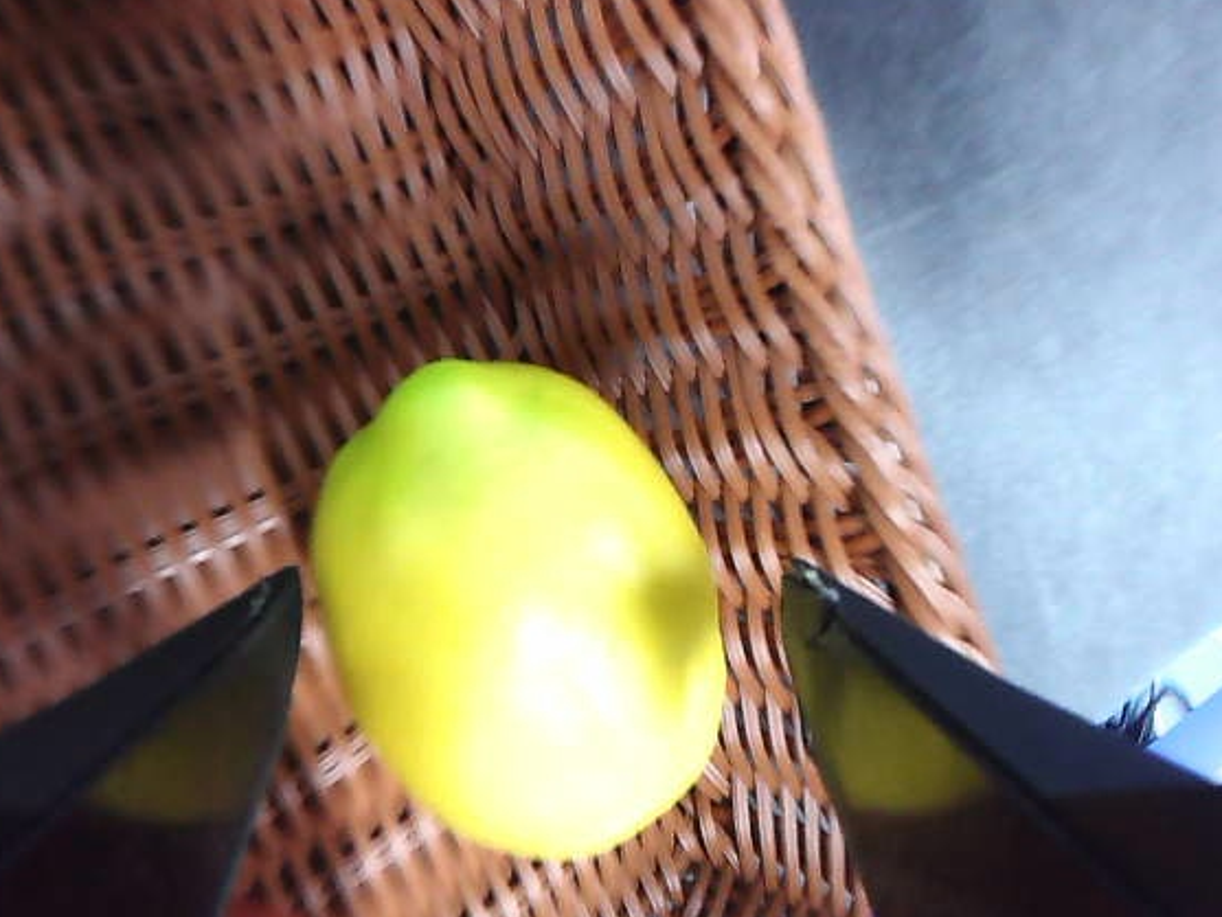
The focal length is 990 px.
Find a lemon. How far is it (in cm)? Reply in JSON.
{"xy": [516, 606], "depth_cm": 12.2}
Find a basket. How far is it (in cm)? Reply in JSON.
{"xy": [266, 198], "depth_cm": 16.4}
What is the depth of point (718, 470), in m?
0.169
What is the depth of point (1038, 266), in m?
0.248
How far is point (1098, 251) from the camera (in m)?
0.256
